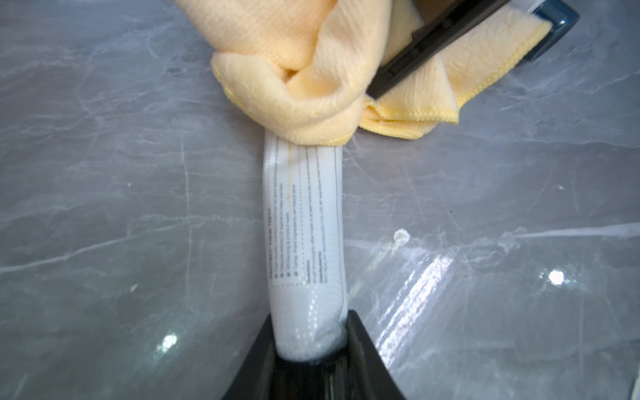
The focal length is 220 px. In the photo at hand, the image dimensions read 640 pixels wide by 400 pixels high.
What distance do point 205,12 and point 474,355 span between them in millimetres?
171

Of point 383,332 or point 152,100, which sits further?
point 152,100

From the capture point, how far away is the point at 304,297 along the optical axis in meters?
0.08

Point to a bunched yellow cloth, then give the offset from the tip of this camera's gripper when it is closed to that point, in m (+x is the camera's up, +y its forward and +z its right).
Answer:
(312,69), offset (0.096, -0.010, -0.001)

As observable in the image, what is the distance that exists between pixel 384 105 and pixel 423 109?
2.2 centimetres

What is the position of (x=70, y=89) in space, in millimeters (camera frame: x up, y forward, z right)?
(55, 123, -134)

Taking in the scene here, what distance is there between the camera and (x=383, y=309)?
0.10 m

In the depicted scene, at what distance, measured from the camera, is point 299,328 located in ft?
0.26

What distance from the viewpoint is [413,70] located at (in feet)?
0.34

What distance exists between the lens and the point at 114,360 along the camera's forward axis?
9.1 centimetres

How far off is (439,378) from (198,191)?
0.14m

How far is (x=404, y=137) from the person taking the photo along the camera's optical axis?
0.415 feet

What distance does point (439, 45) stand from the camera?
0.302ft

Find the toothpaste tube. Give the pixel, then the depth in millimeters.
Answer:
[304,225], 91 millimeters

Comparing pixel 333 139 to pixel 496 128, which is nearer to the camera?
pixel 333 139

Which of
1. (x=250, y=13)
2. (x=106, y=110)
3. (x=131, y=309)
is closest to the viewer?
(x=250, y=13)

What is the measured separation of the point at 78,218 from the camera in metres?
0.10

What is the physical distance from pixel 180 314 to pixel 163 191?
5.5 centimetres

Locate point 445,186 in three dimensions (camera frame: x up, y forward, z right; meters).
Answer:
(0.005, 0.125, 0.074)
